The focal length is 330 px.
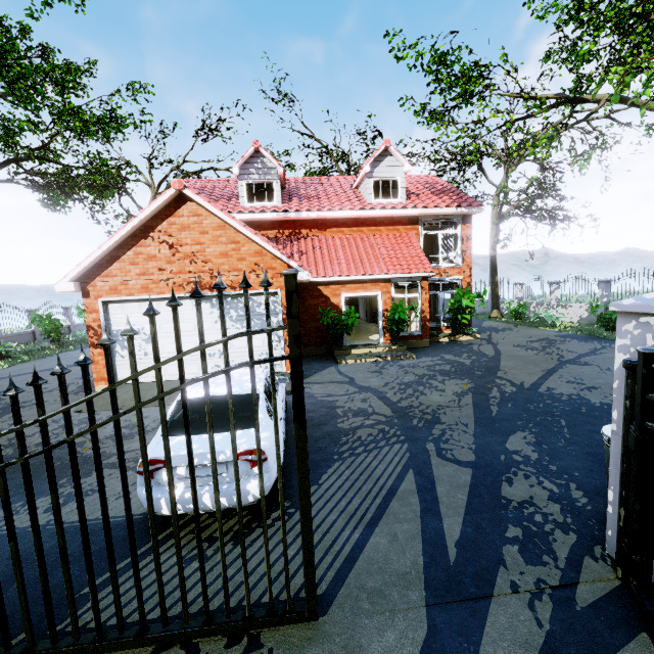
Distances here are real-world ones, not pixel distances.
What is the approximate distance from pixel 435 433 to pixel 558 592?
3236 mm

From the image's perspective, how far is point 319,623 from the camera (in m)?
2.77

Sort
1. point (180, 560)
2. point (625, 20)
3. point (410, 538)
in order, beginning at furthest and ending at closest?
point (625, 20) → point (410, 538) → point (180, 560)

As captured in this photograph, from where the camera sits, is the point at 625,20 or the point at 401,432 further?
the point at 625,20

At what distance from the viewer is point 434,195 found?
16.7 meters

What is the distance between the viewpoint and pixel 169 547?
3.71 metres

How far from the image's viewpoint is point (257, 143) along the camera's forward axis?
47.7 feet

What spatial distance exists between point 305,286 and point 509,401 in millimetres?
8757

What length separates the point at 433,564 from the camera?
10.8 feet

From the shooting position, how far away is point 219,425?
4.45 meters

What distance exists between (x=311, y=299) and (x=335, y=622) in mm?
11720

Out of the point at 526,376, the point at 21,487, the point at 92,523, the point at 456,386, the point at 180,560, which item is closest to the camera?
the point at 180,560

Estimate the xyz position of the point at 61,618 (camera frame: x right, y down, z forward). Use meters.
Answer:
(-2.38, 2.62, 2.94)

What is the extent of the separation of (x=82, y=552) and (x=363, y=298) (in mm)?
21775

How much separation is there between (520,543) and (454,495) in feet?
3.07

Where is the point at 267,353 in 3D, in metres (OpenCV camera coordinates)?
(-1.85, 0.81, 10.14)

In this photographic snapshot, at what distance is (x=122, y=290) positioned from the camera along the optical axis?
9.40m

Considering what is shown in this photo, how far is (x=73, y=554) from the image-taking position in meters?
3.68

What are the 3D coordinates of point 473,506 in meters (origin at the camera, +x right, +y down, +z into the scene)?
(1.85, 2.26, 4.12)

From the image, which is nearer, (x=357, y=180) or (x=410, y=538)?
(x=410, y=538)

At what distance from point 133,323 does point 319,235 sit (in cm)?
914

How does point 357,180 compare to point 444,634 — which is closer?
point 444,634

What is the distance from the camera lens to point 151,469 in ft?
12.2
